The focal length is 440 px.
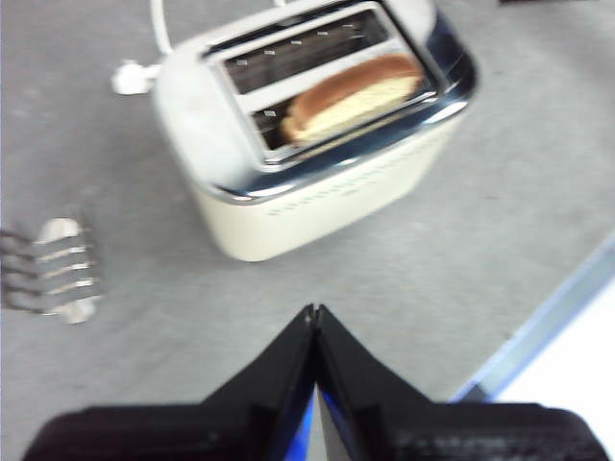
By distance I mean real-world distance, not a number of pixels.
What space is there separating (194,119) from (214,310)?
21.4cm

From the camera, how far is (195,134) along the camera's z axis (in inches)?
12.49

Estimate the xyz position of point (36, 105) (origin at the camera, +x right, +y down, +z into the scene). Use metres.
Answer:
(-0.329, -0.149, 0.518)

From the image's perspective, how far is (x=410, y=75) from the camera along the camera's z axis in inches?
13.14

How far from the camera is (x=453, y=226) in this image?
1.680 ft

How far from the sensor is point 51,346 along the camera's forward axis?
1.412 feet

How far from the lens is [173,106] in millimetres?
324

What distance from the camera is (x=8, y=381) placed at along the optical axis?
0.416 metres

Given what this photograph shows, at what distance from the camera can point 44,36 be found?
1.809 ft

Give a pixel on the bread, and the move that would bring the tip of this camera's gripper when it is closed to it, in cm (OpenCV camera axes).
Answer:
(351, 97), offset (2.7, -12.5, 18.7)

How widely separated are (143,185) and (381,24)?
305 mm

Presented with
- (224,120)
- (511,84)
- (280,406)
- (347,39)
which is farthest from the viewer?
(511,84)

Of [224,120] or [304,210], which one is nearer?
[224,120]

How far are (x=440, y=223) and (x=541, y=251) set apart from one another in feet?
0.398

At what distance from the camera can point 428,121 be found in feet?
1.115

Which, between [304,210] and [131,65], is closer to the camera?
[304,210]

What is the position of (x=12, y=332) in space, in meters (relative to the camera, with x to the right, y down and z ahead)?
(-0.298, 0.101, 0.431)

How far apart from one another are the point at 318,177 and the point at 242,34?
0.453ft
